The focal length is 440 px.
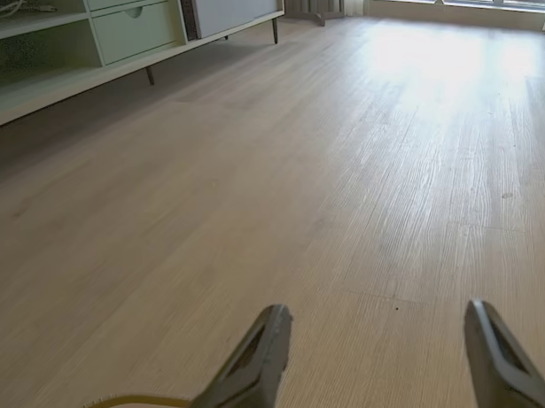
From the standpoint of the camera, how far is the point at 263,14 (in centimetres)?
236.4

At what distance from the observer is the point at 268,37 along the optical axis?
2.851 m

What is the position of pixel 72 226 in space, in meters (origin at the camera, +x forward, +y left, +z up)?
(1.107, 0.442, -0.055)

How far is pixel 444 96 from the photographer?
1.746 meters

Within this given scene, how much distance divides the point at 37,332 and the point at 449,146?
115.4 centimetres

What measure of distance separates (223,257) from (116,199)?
0.396 m

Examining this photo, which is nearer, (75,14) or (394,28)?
(75,14)

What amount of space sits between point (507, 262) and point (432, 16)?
9.875ft

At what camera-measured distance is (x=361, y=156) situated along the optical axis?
1.310m

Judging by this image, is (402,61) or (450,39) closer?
(402,61)

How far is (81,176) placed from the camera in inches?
52.49

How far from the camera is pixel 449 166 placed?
47.77 inches

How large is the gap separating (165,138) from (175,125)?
0.115 metres

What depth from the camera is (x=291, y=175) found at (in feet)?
4.059

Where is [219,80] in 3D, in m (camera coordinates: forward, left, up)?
(2.097, 0.222, 0.546)

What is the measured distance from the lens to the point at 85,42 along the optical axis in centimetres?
149.8

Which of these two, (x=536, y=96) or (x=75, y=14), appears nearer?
(x=75, y=14)
